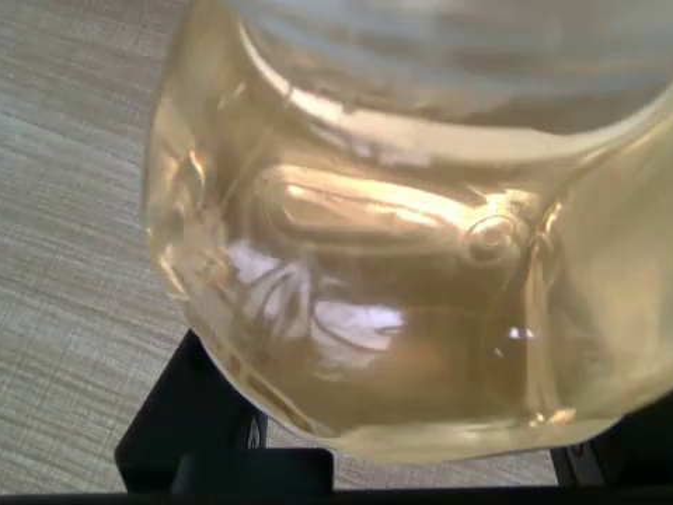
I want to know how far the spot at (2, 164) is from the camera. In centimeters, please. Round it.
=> About 20 cm
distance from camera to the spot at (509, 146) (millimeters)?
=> About 170 mm
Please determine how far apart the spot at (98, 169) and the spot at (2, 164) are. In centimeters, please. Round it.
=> About 4 cm
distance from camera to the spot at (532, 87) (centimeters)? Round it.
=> About 18 cm
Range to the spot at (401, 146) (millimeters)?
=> About 174 mm
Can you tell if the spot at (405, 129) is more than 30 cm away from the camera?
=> No
